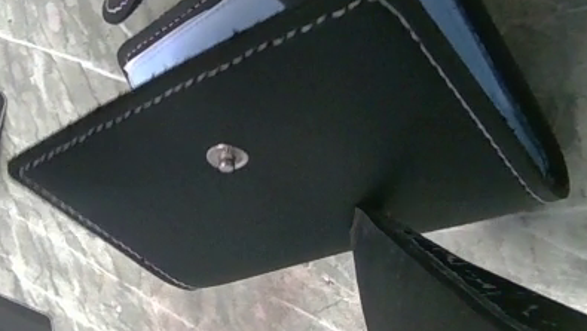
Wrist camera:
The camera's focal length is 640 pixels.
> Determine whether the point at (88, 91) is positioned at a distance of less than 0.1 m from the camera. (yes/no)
no
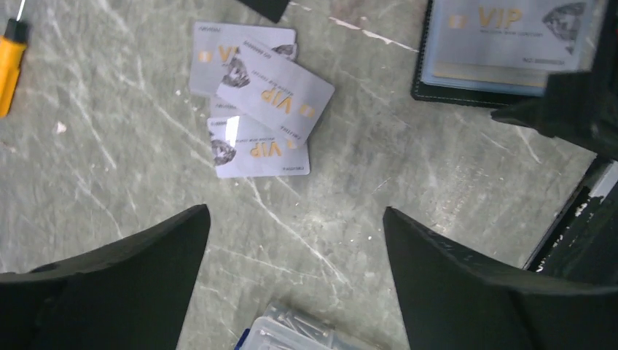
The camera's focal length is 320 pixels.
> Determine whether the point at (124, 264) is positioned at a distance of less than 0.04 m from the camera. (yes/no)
no
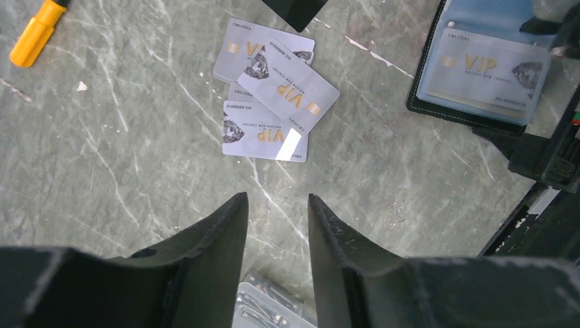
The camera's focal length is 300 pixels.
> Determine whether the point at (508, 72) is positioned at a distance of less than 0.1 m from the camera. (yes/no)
no
